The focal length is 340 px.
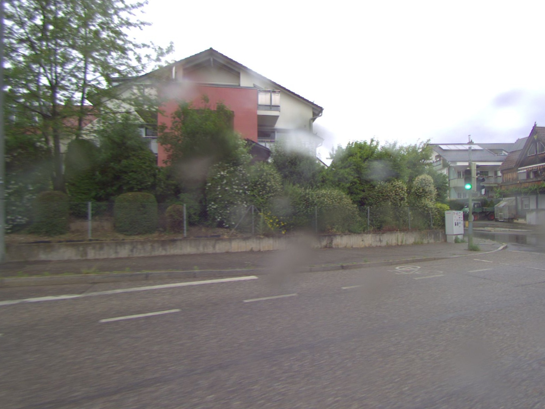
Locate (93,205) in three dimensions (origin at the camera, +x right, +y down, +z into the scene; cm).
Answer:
(-543, 2, 1065)

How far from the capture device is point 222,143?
11.0 metres

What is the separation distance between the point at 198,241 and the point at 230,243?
3.42ft

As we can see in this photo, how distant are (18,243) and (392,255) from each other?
380 inches

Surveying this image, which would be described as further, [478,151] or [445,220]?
[478,151]

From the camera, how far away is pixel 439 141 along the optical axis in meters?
51.5

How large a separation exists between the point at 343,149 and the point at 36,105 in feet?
36.3

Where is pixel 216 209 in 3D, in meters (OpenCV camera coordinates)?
(-1.81, 0.17, 11.23)

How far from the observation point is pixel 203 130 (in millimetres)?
10378

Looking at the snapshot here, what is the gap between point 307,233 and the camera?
12.2 metres

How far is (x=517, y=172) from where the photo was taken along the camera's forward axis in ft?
115

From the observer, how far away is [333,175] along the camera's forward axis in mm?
14938

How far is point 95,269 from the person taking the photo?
6868 millimetres

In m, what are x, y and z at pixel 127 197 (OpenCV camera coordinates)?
(-4.18, -0.21, 10.11)

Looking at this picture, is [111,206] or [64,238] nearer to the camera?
[64,238]

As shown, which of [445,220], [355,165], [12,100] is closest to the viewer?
[12,100]

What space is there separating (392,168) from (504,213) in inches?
1116

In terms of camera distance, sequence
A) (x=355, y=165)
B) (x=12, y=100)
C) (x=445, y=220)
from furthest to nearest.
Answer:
(x=445, y=220)
(x=355, y=165)
(x=12, y=100)

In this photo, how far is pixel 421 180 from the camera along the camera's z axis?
16.2 metres

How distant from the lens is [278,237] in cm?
1167

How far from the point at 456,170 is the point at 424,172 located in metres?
34.1

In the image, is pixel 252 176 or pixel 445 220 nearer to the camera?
pixel 252 176

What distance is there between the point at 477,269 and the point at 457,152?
4506cm
